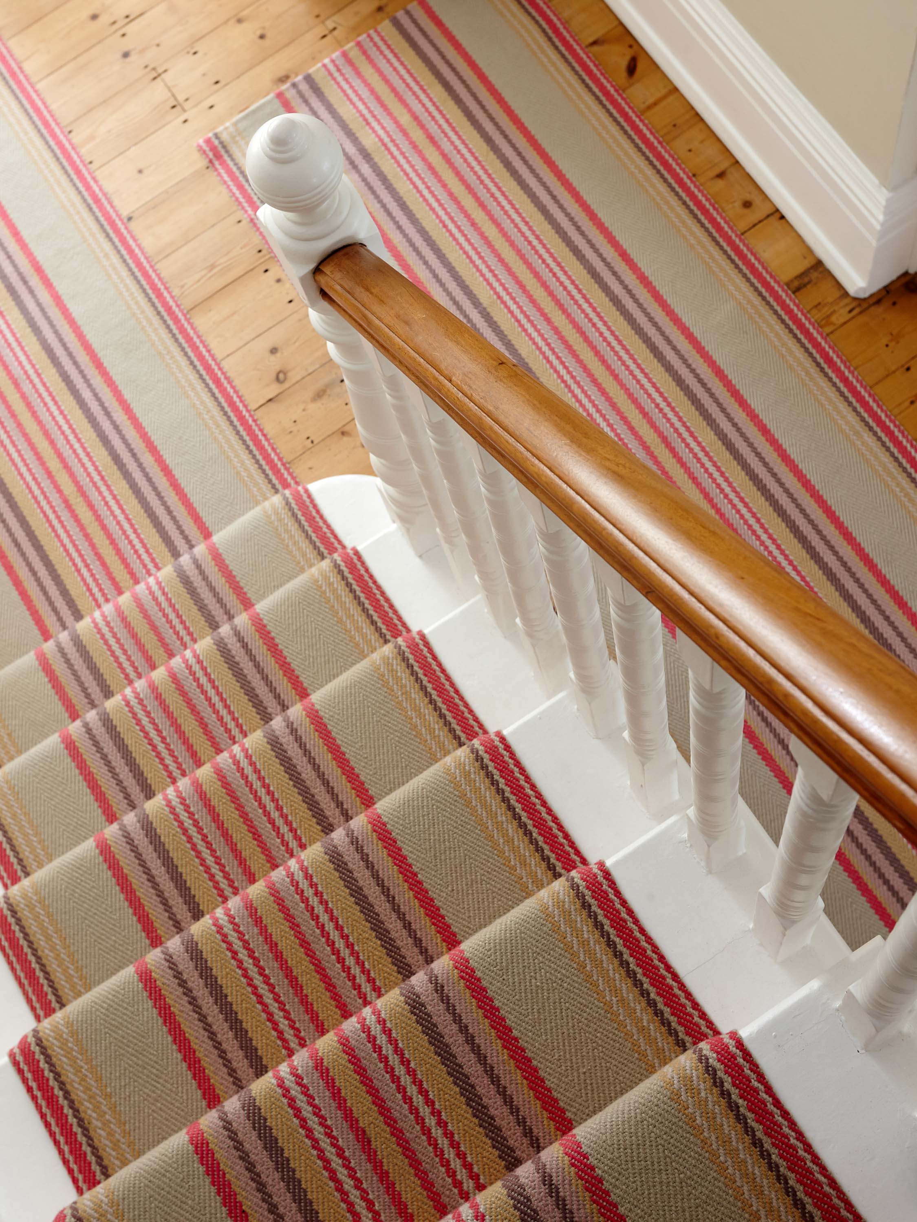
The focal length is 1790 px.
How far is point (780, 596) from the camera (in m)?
1.494
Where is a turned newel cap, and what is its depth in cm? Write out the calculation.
Position in the image: (294, 163)
Edge pixels: (248, 149), (340, 175)
Apparent span = √((340 - 248)² + (175 - 149)²) = 96 px
Physical span ≈ 9.8 cm
Distance from the camera = focal length × physical span / apparent span = 1790 × 9.8 / 96 = 182.7 cm
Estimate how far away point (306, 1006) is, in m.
2.213
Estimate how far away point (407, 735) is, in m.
2.396
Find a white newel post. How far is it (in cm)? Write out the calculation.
Position in the image: (301, 247)
Edge pixels: (279, 115), (418, 551)
Apparent span = √((418 - 279)² + (551 - 115)²) = 458 px
Physical span ≈ 49.2 cm
Distance from the camera = focal length × physical span / apparent span = 1790 × 49.2 / 458 = 192.3 cm
